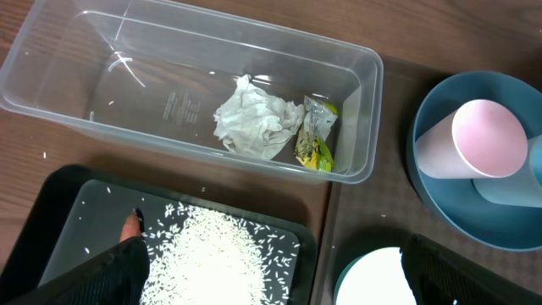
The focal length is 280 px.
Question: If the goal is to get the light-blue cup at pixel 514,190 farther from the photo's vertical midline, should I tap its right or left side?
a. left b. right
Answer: a. left

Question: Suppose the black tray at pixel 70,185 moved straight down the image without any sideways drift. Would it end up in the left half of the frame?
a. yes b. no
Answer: a. yes

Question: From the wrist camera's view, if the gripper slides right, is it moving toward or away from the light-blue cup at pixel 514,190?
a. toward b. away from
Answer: a. toward

